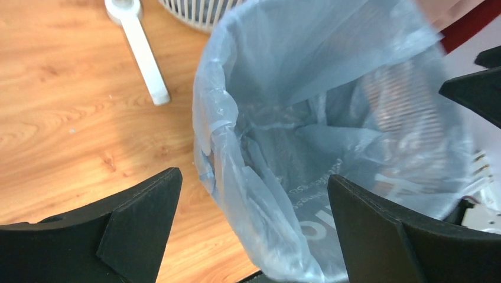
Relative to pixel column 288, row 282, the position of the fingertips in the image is higher.
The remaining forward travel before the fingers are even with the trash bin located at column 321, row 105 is 220 millimetres.
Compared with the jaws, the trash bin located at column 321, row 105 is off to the right.
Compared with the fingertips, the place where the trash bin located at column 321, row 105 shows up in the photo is higher.
